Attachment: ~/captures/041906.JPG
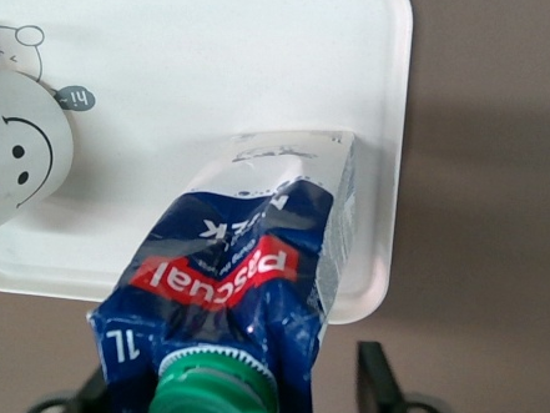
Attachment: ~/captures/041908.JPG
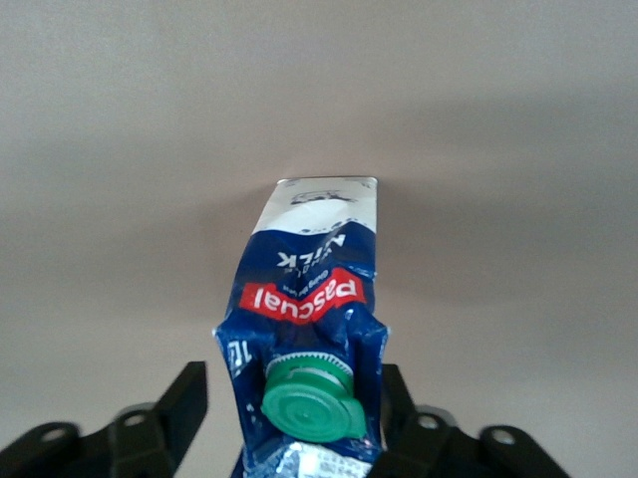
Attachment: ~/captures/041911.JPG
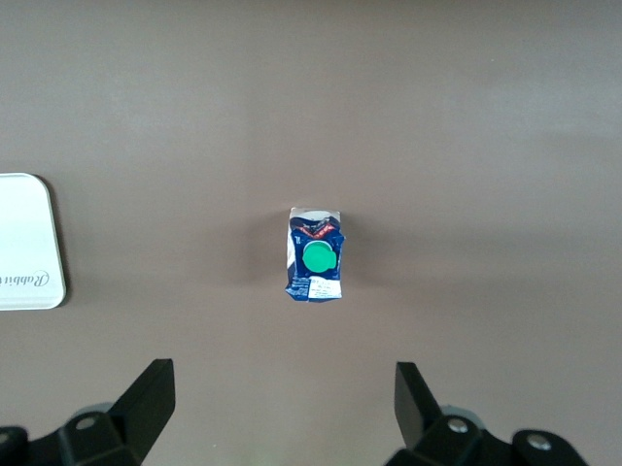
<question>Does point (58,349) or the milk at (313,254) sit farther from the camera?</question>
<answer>Point (58,349)</answer>
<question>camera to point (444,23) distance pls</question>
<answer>20.8 in</answer>
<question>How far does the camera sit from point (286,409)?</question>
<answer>25.7 in</answer>
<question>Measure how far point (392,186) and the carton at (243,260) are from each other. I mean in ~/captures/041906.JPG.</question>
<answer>6.4 in</answer>
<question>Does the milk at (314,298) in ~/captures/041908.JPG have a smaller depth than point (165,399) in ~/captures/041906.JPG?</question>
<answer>No</answer>
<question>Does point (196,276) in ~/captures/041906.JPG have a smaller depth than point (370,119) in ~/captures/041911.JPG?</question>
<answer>Yes</answer>
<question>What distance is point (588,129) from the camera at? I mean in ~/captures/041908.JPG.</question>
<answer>10.7 in</answer>
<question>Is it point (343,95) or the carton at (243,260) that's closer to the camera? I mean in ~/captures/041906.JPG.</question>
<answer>The carton at (243,260)</answer>
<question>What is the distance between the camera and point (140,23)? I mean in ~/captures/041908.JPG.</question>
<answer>9.9 in</answer>
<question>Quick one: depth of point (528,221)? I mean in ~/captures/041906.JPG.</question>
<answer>11.2 in</answer>
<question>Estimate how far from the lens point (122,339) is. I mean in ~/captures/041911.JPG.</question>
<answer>24.8 in</answer>
